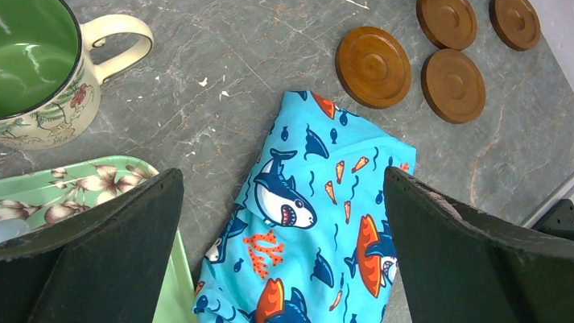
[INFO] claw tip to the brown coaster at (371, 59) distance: 33.7 cm
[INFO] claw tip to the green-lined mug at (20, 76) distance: 28.1 cm
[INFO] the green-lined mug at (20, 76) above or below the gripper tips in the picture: above
